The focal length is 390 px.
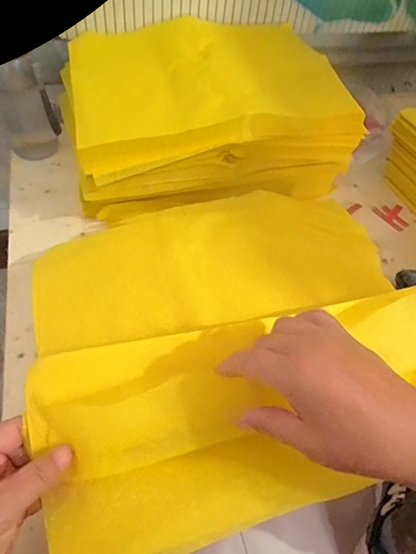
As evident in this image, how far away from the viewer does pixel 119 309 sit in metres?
0.369

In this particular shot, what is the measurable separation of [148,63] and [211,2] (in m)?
0.182

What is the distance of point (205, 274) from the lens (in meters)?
0.395

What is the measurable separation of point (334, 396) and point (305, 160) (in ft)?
1.255

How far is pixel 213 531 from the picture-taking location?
0.803ft

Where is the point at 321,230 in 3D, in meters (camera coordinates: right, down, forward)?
(0.129, -0.053, 0.438)

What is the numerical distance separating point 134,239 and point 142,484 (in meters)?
0.240

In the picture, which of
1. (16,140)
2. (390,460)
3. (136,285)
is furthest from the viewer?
(16,140)

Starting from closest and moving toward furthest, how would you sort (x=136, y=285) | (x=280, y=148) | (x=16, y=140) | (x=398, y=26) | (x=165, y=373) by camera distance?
(x=165, y=373) < (x=136, y=285) < (x=280, y=148) < (x=16, y=140) < (x=398, y=26)

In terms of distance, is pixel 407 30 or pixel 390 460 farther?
pixel 407 30

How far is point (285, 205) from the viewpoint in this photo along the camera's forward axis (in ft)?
1.550

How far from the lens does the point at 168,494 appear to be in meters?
0.259

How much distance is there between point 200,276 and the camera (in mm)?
394

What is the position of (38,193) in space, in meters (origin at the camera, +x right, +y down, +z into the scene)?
(-0.248, -0.121, 0.563)

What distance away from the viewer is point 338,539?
2.177 feet

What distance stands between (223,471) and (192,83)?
45.1 cm

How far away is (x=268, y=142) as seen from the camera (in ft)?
1.582

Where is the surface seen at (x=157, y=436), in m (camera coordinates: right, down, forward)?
(-0.037, 0.115, 0.278)

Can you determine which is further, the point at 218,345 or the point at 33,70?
the point at 33,70

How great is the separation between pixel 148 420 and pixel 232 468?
0.228 feet

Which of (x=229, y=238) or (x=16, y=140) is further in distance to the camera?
(x=16, y=140)

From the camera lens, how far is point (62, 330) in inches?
14.01

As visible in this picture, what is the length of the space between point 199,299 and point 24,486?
20.5cm
